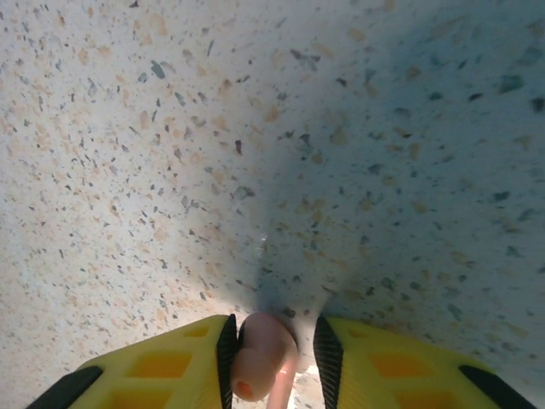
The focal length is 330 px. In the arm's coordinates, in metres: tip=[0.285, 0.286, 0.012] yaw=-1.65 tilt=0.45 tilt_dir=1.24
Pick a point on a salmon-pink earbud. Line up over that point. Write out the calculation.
Salmon-pink earbud: pixel (260, 354)
Spot straight below the gripper: (278, 331)
Offset right in the image ≈ -0.001 m
Offset up in the image ≈ 0.000 m
Image right, in the arm's axes = (cos(yaw), sin(yaw)) = (cos(-1.65), sin(-1.65)) = (-0.079, -0.997)
Image up, in the arm's axes = (-sin(yaw), cos(yaw)) = (0.997, -0.079)
Move = offset right · image right + offset up · image up = -0.001 · (-0.079, -0.997) + 0.000 · (0.997, -0.079) = (0.000, 0.001) m
Target = tip + move = (0.285, 0.286) + (0.000, 0.001) = (0.285, 0.287) m
Distance to move = √(0.000² + 0.001²) = 0.001 m
Lined up already (within 0.02 m)? 0.001 < 0.02, so yes
